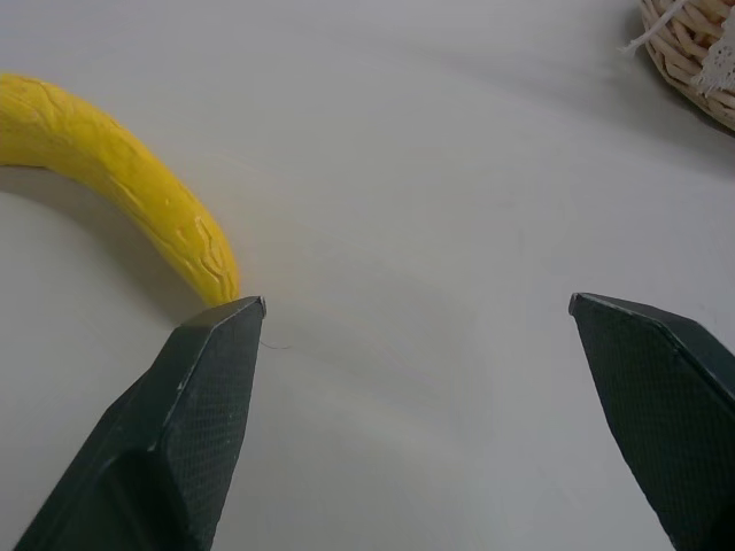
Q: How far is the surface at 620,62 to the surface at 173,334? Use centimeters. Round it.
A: Approximately 35 centimeters.
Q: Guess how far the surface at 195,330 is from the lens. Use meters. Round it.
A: Roughly 0.07 meters from the viewpoint.
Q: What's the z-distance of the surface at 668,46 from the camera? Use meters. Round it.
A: The depth is 0.27 meters.
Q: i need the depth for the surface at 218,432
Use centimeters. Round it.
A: The camera is 7 centimeters from the surface at 218,432.
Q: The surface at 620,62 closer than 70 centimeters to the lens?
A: Yes.
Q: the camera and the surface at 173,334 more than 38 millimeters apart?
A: Yes.
